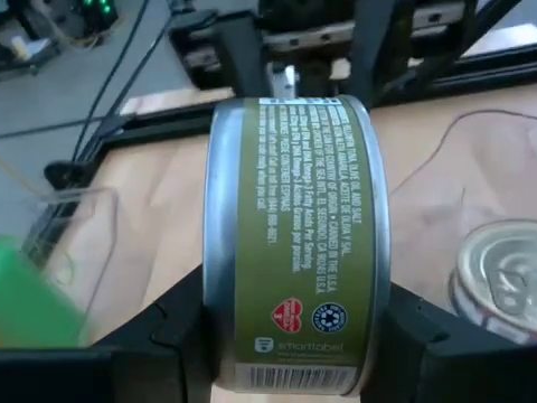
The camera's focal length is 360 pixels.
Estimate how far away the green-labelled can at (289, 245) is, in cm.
7.4
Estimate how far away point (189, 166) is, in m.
0.55
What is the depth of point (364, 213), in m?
0.07
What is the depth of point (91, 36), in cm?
386.9
